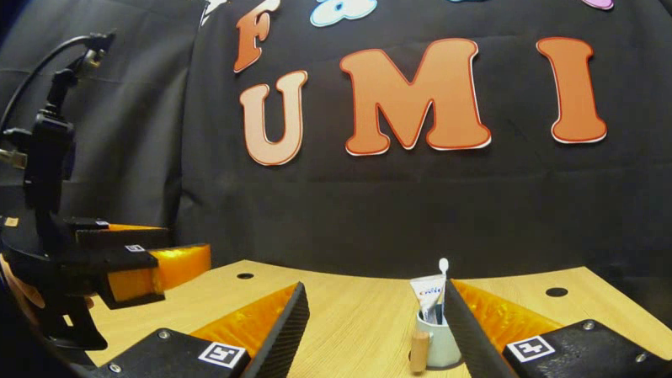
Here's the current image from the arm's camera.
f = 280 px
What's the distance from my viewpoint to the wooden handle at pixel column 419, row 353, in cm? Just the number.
27.9
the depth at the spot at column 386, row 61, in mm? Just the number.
623
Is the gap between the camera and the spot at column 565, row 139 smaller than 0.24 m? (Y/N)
N
